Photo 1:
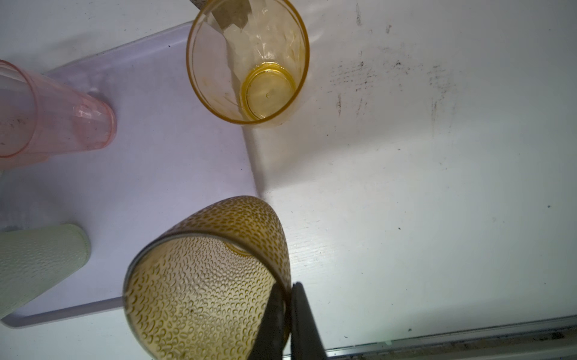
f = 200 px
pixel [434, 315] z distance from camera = 22.6cm
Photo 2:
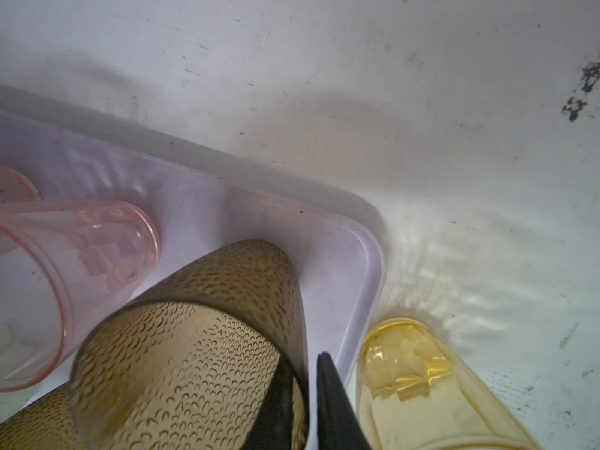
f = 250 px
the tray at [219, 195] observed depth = 16.2cm
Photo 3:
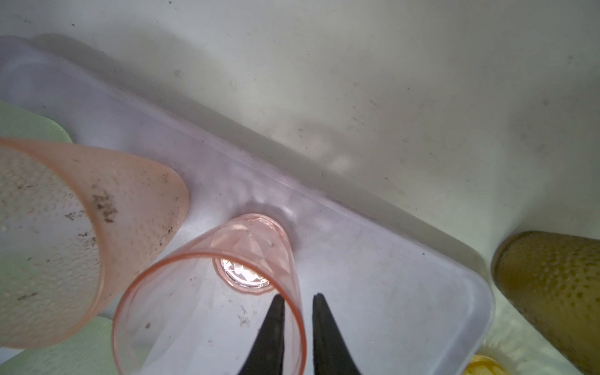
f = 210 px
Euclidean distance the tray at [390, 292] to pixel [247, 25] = 20.0cm
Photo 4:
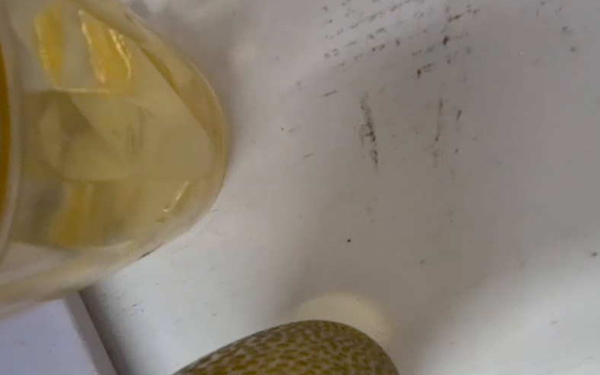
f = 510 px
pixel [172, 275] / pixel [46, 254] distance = 8.2cm
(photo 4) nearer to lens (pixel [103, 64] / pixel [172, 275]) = Pixel [103, 64]
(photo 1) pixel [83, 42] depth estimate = 23.4cm
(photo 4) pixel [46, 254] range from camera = 10.0cm
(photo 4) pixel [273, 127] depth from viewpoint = 16.8cm
